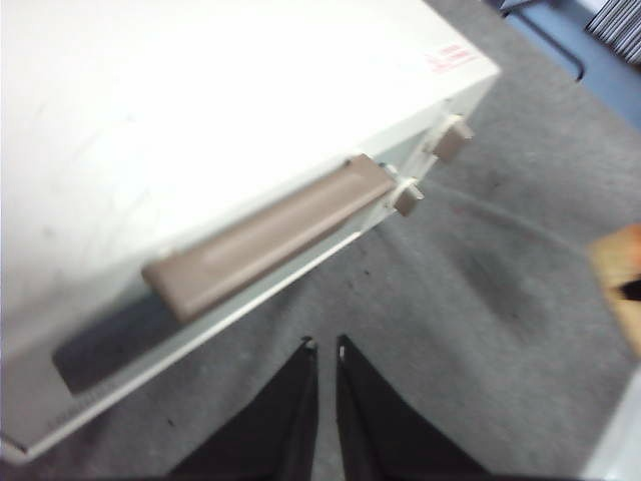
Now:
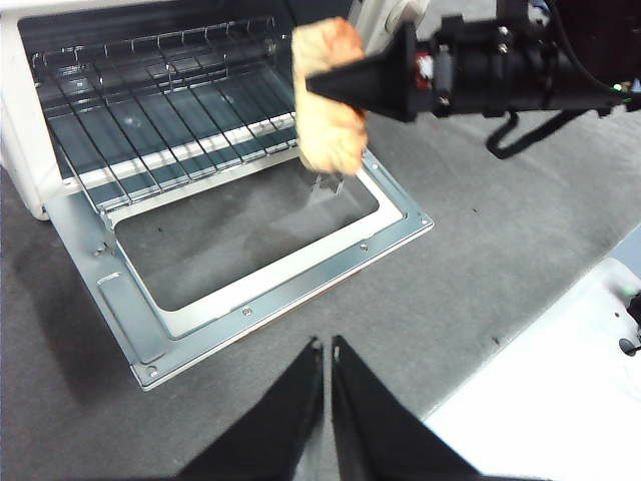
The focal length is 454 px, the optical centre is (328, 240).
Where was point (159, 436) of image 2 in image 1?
out of view
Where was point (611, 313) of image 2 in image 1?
out of view
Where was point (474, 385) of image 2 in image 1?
out of view
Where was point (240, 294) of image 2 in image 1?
out of view
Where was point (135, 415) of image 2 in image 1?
out of view
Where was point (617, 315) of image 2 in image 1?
out of view
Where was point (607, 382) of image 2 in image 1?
out of view
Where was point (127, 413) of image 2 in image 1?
out of view
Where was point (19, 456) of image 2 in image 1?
out of view
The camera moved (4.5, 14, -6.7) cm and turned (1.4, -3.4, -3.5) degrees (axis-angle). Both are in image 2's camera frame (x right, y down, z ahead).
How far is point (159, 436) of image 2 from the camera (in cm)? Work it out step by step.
Same point in image 1: out of view, so can't triangulate
Estimated depth: about 31.5 cm
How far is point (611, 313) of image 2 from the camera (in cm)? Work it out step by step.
Same point in image 1: out of view, so can't triangulate
Estimated depth: about 50.3 cm
